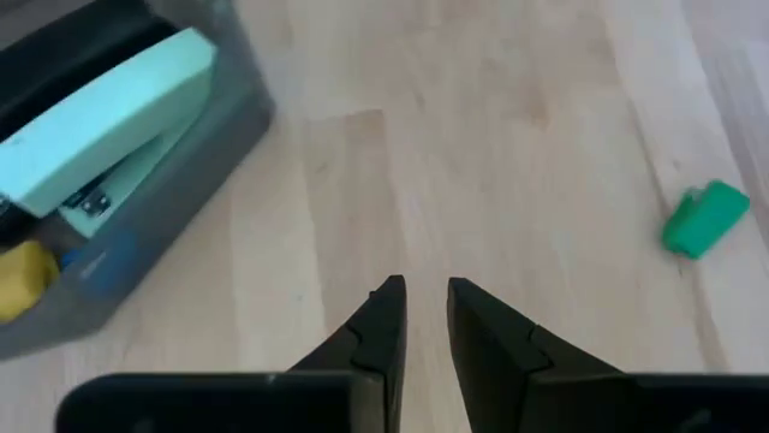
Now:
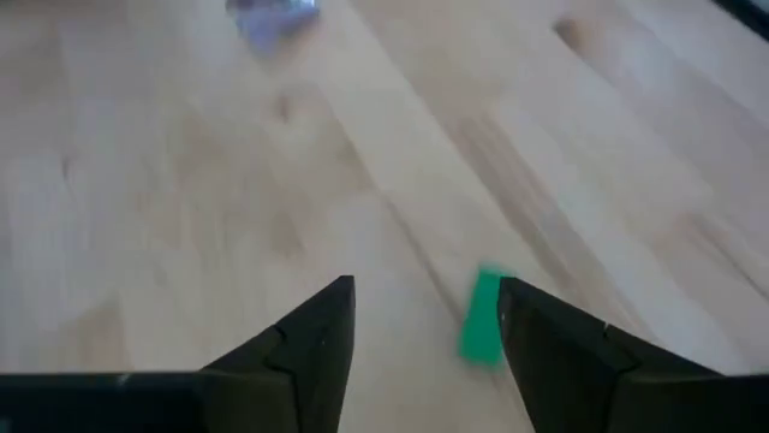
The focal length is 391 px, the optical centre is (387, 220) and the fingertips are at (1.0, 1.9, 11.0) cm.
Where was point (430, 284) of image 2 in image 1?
[649, 184]
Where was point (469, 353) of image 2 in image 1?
[667, 247]
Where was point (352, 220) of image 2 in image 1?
[595, 109]
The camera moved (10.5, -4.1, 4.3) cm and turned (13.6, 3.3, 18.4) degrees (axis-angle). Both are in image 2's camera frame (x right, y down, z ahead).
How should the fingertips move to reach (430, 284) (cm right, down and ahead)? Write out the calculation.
Match in image 1: (649, 184)
Lens distortion: small
With the camera's turn undone = (649, 184) rotated by (-13.6, -3.3, -18.4) degrees = (605, 202)
Disparity in x = 605 - 430 = 175 px
Pixels from centre = 605 - 387 = 218 px
Depth = (focal length * move right - pixels from centre * move ahead) / disparity = (391 * 10.5 - 218 * 4.3) / 175 = (4105.5 - 937.4) / 175 = 3168.1 / 175 = 18.1 cm
Right of the camera = (x - centre x) * depth / focal length = (430 - 387) * 18.1 / 391 = 2.0 cm
Down from the camera = (y - centre y) * depth / focal length = (284 - 220) * 18.1 / 391 = 3.0 cm
Offset = (right, down, depth) - fingertips = (2.0, 3.0, 18.1) - (1.0, 1.9, 11.0) = (1.0, 1.1, 7.1) cm
Between the fingers? no
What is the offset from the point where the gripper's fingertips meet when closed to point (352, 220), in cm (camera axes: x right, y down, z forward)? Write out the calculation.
Match in image 1: (595, 109)
Lens distortion: small
With the camera's turn undone = (595, 109) rotated by (-13.6, -3.3, -18.4) degrees = (530, 154)
Disparity in x = 530 - 352 = 178 px
Pixels from centre = 530 - 387 = 143 px
Depth = (focal length * move right - pixels from centre * move ahead) / disparity = (391 * 10.5 - 143 * 4.3) / 178 = (4105.5 - 614.9) / 178 = 3490.6 / 178 = 19.6 cm
Right of the camera = (x - centre x) * depth / focal length = (352 - 387) * 19.6 / 391 = -1.8 cm
Down from the camera = (y - centre y) * depth / focal length = (220 - 220) * 19.6 / 391 = 0.0 cm
Offset = (right, down, depth) - fingertips = (-1.8, 0.0, 19.6) - (1.0, 1.9, 11.0) = (-2.8, -1.9, 8.6) cm
Between the fingers? no
